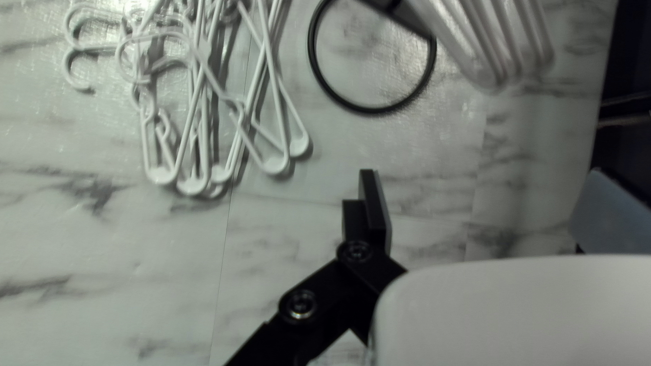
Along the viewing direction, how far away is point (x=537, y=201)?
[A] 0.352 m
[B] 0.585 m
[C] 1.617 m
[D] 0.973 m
[A]
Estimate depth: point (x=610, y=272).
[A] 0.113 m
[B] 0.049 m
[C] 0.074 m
[C]
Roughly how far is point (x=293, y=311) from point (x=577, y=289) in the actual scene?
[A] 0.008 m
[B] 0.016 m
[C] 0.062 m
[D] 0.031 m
[C]
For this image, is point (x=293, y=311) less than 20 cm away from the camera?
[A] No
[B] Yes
[B]
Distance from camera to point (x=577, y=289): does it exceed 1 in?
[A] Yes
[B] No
[A]
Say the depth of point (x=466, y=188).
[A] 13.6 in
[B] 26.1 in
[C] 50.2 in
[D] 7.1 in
[A]
